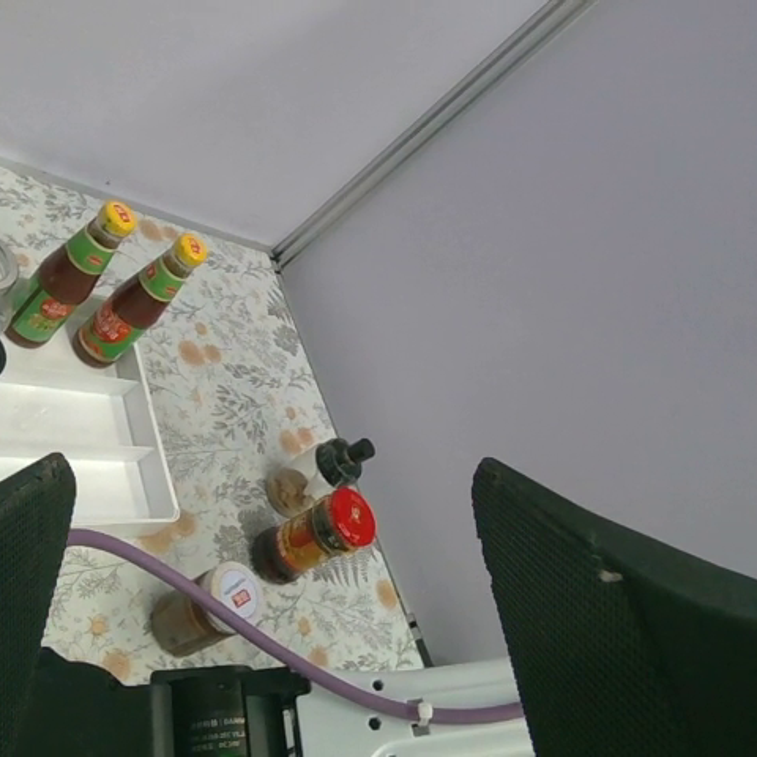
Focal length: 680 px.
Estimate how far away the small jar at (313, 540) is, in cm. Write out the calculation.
Actual size ≈ 5.6 cm
Edges: (298, 515), (325, 561)
Size in the image = √((325 − 298)² + (561 − 515)²) = 53 px
Distance = focal length × actual size ÷ size in the image = 680 × 5.6 ÷ 53 = 71.8 cm
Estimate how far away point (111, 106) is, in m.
0.819
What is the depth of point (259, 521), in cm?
80.9
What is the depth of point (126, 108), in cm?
83.0
